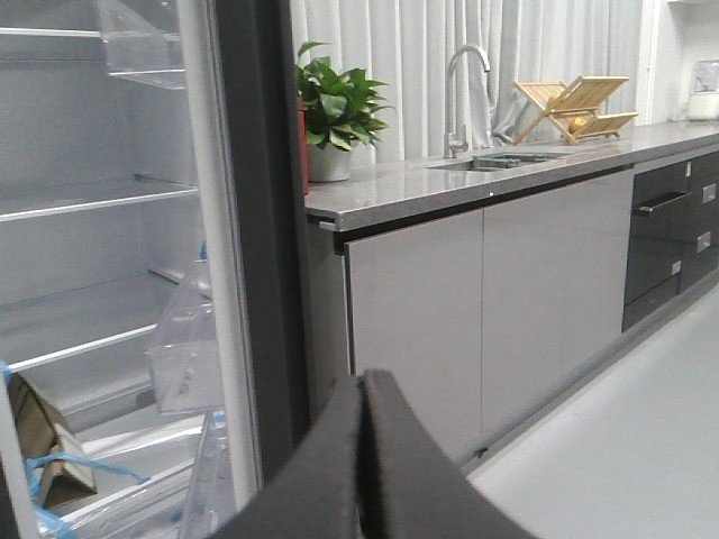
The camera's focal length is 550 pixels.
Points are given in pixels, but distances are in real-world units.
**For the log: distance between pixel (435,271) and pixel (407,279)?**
Approx. 0.10m.

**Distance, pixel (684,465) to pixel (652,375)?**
Approx. 0.55m.

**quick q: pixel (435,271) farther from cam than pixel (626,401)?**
No.

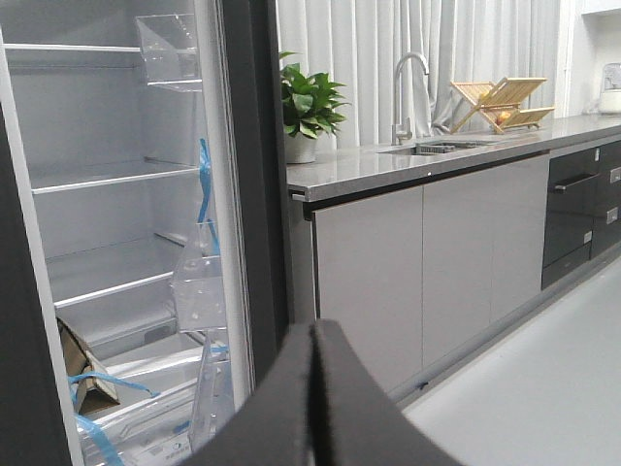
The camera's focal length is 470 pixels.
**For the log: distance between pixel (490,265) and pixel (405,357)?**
Approx. 0.62m.

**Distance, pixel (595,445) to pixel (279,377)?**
Approx. 1.63m.

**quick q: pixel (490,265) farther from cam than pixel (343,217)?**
Yes.

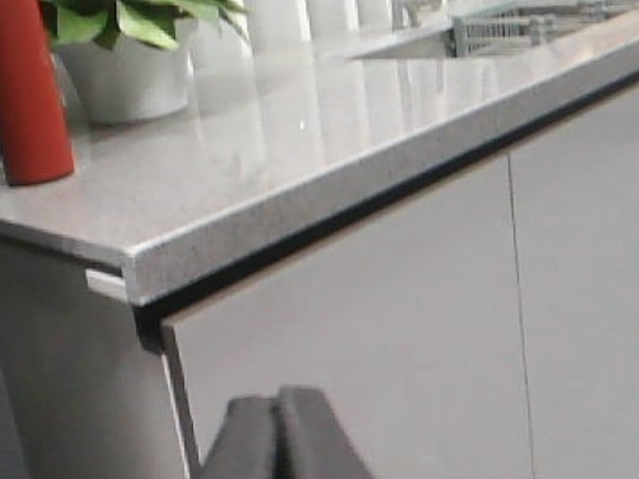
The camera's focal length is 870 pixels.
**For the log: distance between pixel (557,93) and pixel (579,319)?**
Approx. 0.29m.

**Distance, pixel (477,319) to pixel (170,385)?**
Approx. 0.40m.

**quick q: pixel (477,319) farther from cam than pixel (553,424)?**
No.

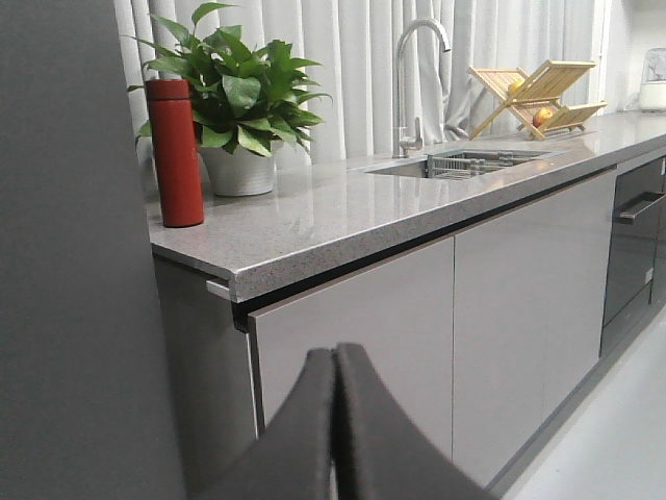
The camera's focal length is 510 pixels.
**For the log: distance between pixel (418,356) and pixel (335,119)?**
Approx. 0.88m.

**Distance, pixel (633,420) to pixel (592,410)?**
Approx. 0.12m.

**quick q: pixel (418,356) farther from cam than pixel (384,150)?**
No.

